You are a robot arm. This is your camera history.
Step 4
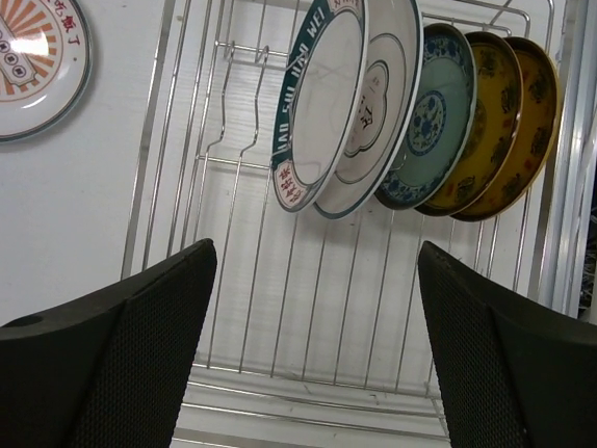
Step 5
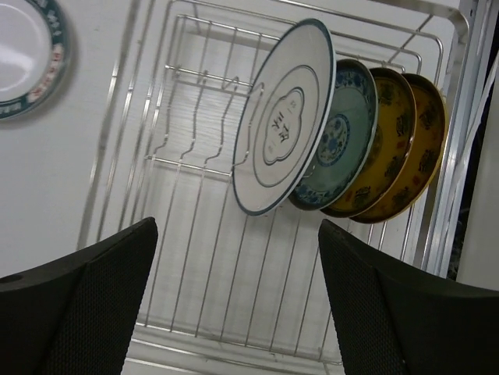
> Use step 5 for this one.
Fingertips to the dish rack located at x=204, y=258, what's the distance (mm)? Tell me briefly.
The dish rack located at x=204, y=258 is 247 mm away.
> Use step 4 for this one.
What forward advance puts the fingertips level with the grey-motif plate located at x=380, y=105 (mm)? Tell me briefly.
Roughly 158 mm ahead of the tips.
